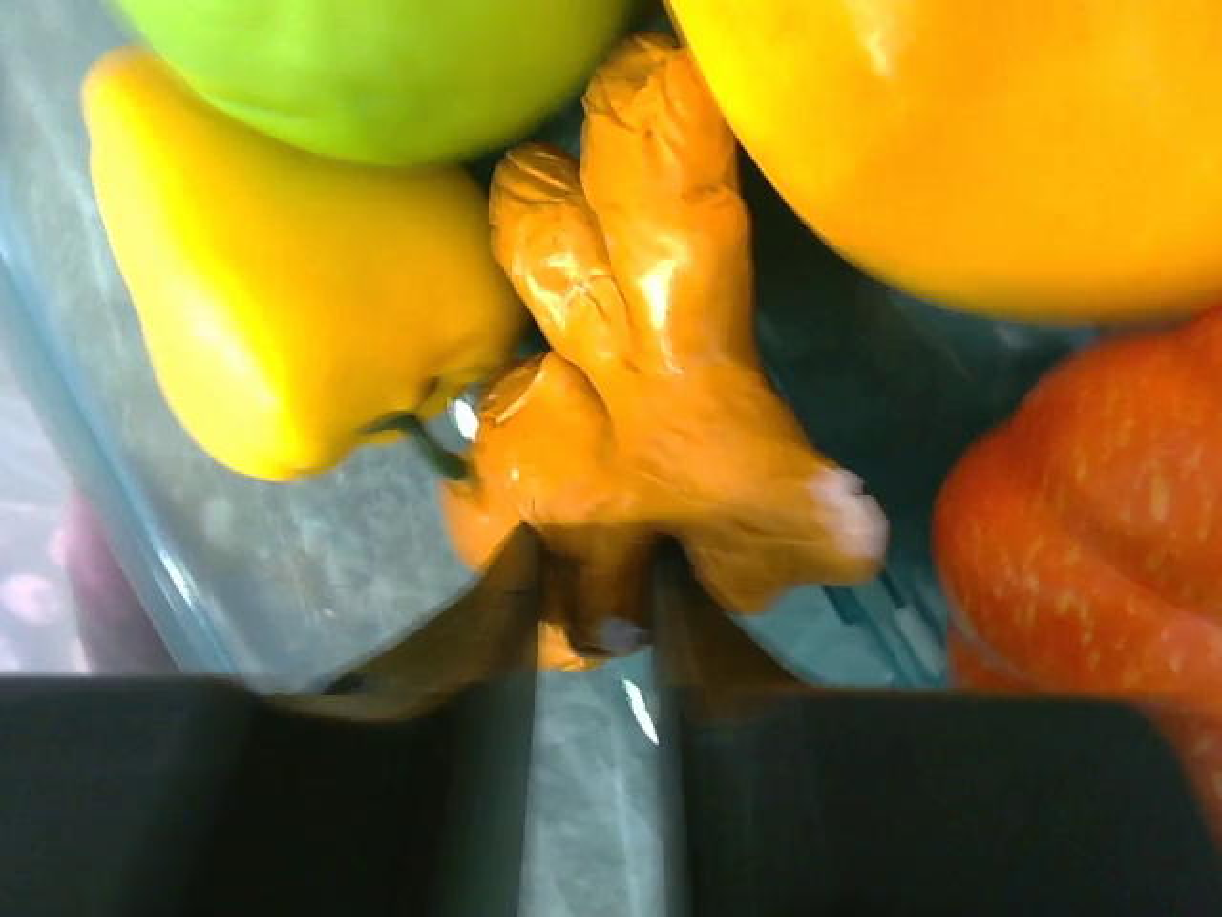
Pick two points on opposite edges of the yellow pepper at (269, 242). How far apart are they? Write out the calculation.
Real span: about 6.6 cm
Edge pixels: (131, 291), (464, 174)
Span in the image = sqrt((464 - 131)^2 + (291 - 174)^2) = 353 px
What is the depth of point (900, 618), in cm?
14.7
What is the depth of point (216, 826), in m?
0.04
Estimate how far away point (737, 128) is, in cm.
9.3
